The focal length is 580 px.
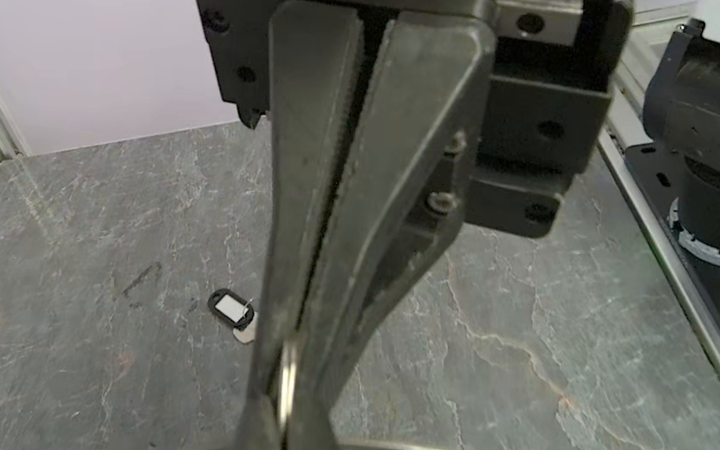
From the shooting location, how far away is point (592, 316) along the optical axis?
445 mm

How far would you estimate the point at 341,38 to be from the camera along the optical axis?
0.12 metres

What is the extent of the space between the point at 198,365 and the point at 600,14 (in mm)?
406

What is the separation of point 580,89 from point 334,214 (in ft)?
0.21

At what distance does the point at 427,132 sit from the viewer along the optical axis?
0.376 ft

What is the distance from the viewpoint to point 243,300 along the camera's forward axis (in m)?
0.50

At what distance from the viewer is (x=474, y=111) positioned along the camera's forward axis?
125 mm

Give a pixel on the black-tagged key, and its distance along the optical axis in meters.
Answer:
(230, 309), 0.497 meters

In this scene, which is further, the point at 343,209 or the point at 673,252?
the point at 673,252

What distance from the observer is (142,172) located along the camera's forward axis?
66.5cm

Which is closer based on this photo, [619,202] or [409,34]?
[409,34]

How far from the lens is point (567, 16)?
128 millimetres

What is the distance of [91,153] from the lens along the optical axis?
71.6cm

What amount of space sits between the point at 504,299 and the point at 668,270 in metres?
0.11

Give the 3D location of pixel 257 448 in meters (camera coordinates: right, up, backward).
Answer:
(-0.015, -0.028, -0.086)

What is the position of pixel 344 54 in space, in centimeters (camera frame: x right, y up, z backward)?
(-0.4, 3.4, -12.1)

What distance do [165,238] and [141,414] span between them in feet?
0.58

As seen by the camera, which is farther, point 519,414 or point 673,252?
point 673,252
